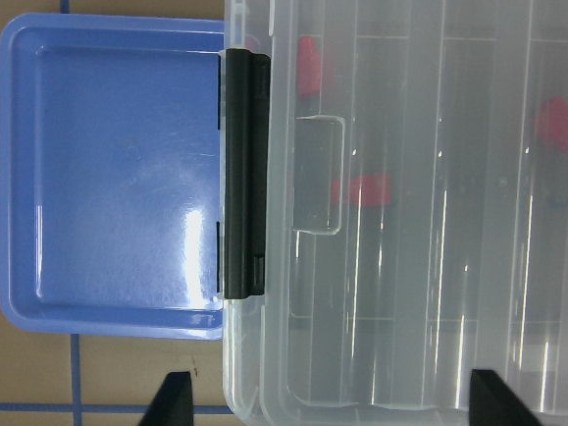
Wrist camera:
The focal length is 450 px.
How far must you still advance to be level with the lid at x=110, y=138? Approximately 34.7 cm.
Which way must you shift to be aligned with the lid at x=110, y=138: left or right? Left.
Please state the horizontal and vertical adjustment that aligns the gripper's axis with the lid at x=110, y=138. 21.8 cm to the left and 10.1 cm up.
